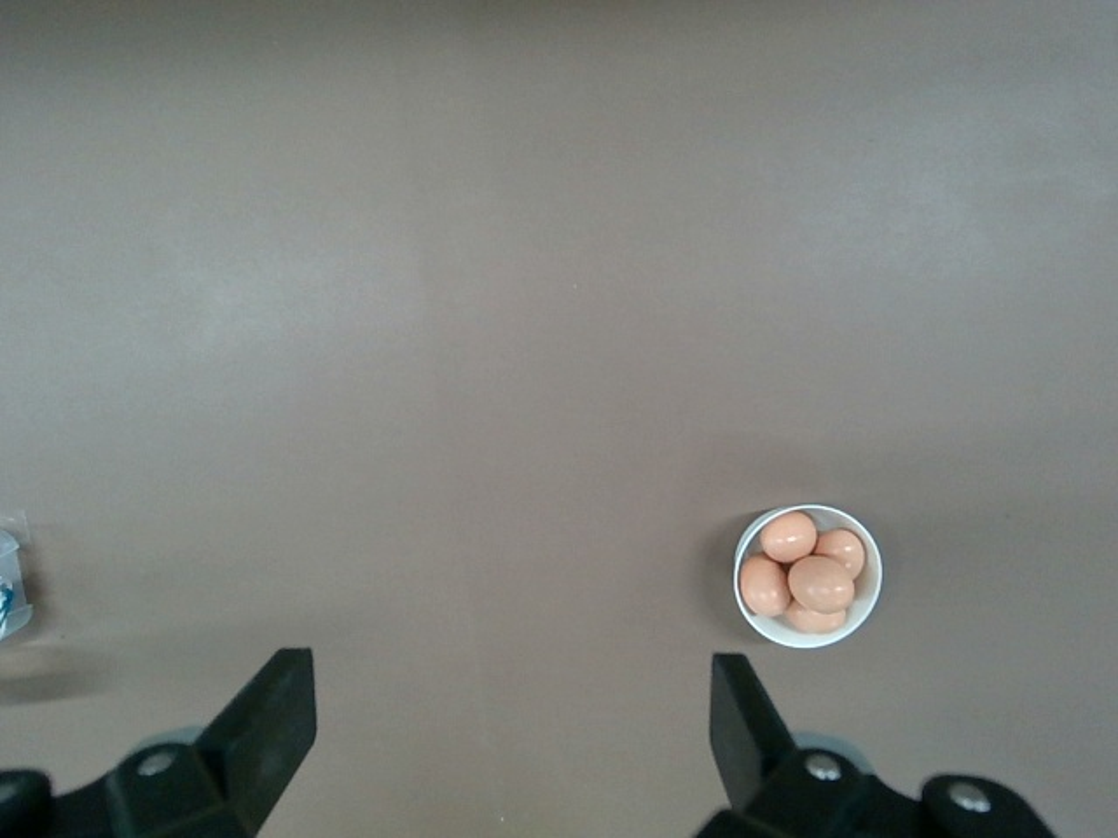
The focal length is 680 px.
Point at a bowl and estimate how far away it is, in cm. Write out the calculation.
Position in the image: (778, 629)
Edge pixels: (807, 505), (807, 646)
Span in the image = 646 - 505 = 141 px
Actual span ≈ 11.3 cm
Distance = focal length × actual span / span in the image = 680 × 11.3 / 141 = 54.5 cm
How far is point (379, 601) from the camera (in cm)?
59.2
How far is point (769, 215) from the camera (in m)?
0.550
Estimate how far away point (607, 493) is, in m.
0.578
